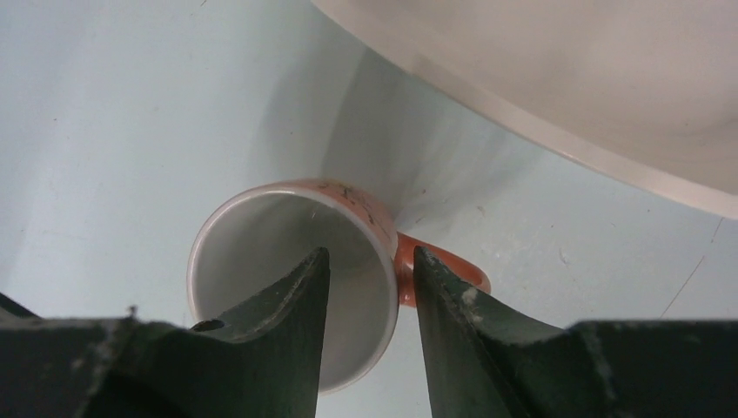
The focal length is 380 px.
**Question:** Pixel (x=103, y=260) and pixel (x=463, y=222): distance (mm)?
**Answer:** Estimated: 256 mm.

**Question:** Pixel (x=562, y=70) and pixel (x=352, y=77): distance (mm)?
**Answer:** Estimated: 115 mm.

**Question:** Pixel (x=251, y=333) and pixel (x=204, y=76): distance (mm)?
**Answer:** Estimated: 212 mm.

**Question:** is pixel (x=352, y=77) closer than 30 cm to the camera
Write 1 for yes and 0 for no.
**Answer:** 1

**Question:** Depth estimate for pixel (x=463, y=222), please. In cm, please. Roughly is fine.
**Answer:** Close to 22 cm.

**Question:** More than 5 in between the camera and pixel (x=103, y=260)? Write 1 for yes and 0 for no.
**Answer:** 1

